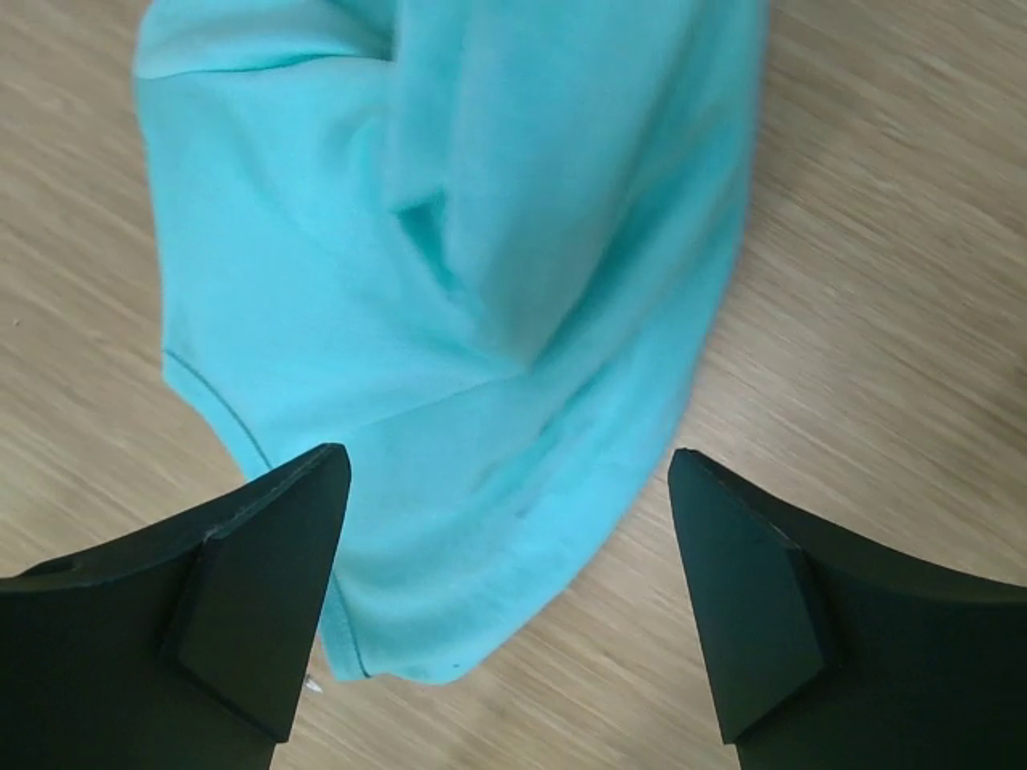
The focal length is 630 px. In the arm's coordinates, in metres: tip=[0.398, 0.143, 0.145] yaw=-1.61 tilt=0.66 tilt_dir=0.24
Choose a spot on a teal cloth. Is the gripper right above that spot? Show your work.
Teal cloth: at (451, 220)
Going straight down, the gripper lands at: (569, 363)
Gap right in the picture ≈ -0.027 m
Gap up in the picture ≈ 0.056 m
Picture right, in the arm's axes = (cos(yaw), sin(yaw)) = (cos(-1.61), sin(-1.61)) = (-0.039, -0.999)
Picture up, in the arm's axes = (-sin(yaw), cos(yaw)) = (0.999, -0.039)
Move = gap right × picture right + gap up × picture up = -0.027 × (-0.039, -0.999) + 0.056 × (0.999, -0.039) = (0.057, 0.025) m
Target = tip + move = (0.398, 0.143) + (0.057, 0.025) = (0.455, 0.168) m
Length of the move = √(0.057² + 0.025²) = 0.062 m
Lined up (within 0.02 m)? 0.062 ≥ 0.02, so no
